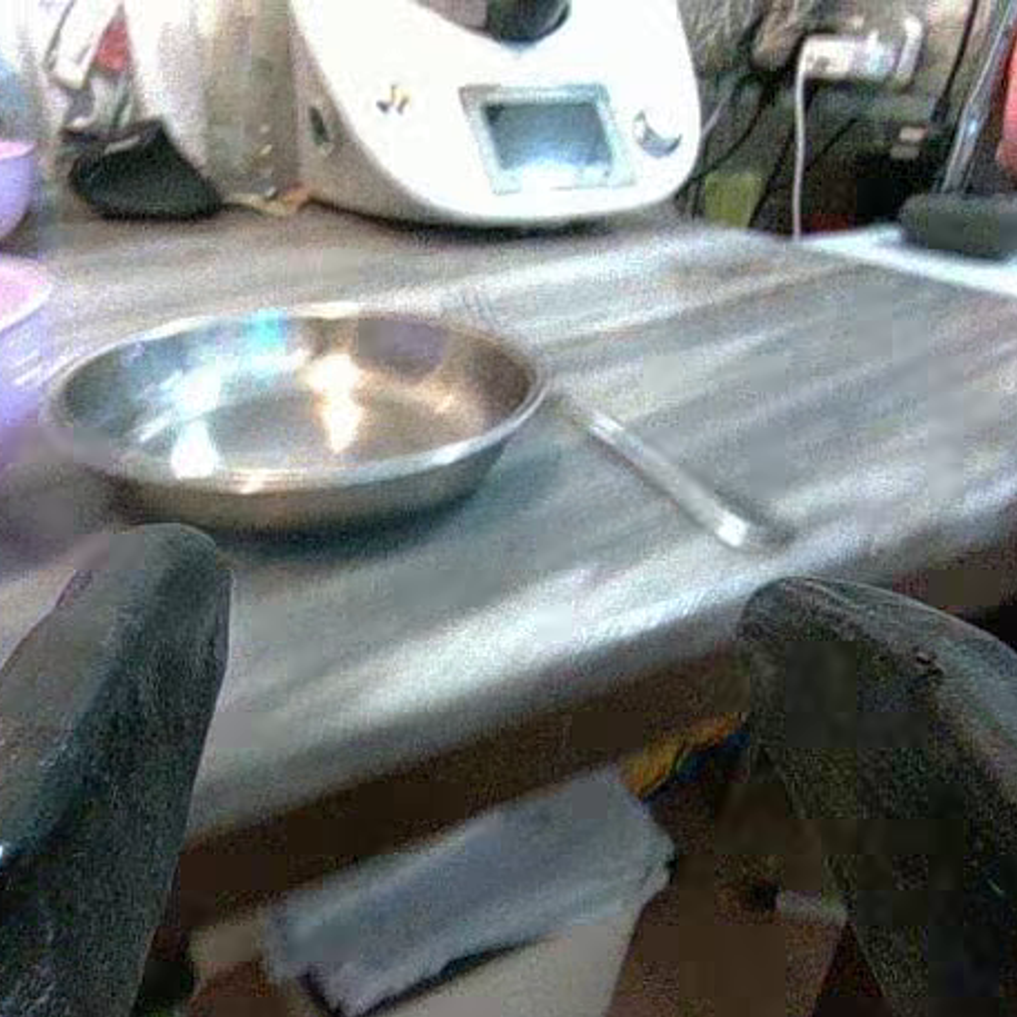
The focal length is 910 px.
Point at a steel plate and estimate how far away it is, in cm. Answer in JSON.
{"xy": [299, 410], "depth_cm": 32.5}
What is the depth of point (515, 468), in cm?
30.3
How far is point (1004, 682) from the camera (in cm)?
7.1
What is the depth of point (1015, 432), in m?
0.335
